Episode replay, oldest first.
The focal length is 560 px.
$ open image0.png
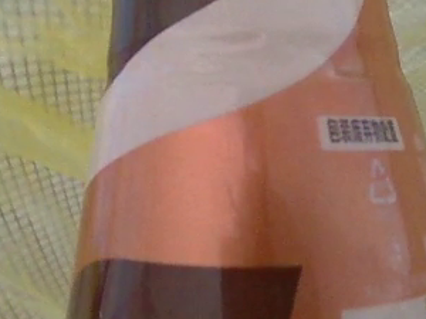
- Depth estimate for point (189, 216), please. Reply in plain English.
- The distance from the camera to point (189, 216) is 5.8cm.
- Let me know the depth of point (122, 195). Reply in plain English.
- The camera sees point (122, 195) at a depth of 6.3cm.
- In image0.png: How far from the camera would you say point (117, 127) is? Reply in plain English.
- Point (117, 127) lies at roughly 6.7cm from the camera.
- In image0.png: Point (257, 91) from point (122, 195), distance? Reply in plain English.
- The estimated distance from point (122, 195) to point (257, 91) is 1.9cm.
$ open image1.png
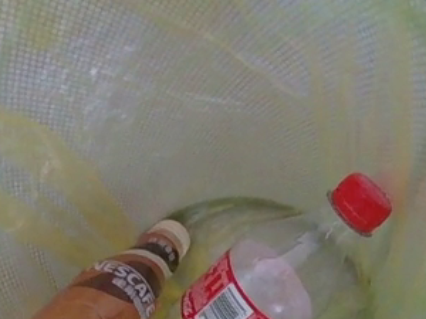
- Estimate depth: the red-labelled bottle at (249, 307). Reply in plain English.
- From the lens, the red-labelled bottle at (249, 307) is about 29.1cm away.
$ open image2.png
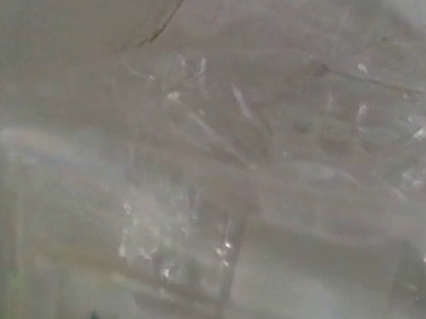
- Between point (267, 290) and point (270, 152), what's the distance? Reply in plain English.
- Point (267, 290) and point (270, 152) are 2.4cm apart.
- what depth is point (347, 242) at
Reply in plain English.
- Point (347, 242) appears at a camera distance of 8.9cm.
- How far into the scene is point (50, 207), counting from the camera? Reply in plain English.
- From the viewpoint of this photo, point (50, 207) is 10.8cm away.
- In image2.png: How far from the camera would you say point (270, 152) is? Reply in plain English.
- Looking through the camera, point (270, 152) is about 9.0cm away.
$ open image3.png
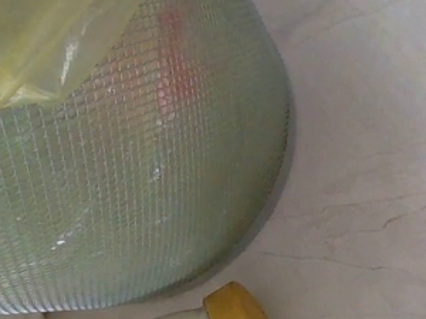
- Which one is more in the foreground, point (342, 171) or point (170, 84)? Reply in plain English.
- Comparing point (342, 171) with point (170, 84), the nearer to the camera is point (170, 84).
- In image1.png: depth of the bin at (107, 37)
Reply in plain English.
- Measured from the camera, the bin at (107, 37) is 28.6cm away.
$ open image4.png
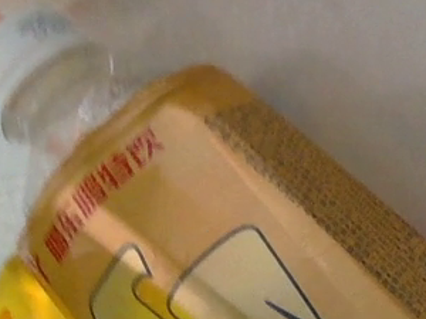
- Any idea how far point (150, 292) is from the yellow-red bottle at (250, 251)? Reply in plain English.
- The estimated distance from the yellow-red bottle at (250, 251) to point (150, 292) is 2.0cm.
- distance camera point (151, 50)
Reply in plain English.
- Point (151, 50) lies at roughly 16.5cm from the camera.
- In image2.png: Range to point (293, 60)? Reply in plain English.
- The distance from the camera to point (293, 60) is 8.9cm.
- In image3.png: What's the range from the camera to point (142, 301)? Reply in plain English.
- The z-distance from the camera to point (142, 301) is 33.4cm.
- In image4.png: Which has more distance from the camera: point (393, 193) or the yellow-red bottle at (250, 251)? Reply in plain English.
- Checking the yellow-red bottle at (250, 251) against point (393, 193), the farther from the camera turns out to be point (393, 193).
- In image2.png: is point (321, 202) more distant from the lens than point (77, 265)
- No
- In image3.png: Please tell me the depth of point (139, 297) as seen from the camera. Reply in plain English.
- From the lens, point (139, 297) is about 30.1cm away.
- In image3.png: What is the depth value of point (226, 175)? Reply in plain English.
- The z-distance from the camera to point (226, 175) is 25.3cm.
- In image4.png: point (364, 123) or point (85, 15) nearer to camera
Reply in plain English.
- From the camera's viewpoint, the closer of point (364, 123) and point (85, 15) is point (364, 123).
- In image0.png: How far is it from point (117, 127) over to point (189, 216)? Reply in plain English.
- Between point (117, 127) and point (189, 216), the distance is 1.6cm.
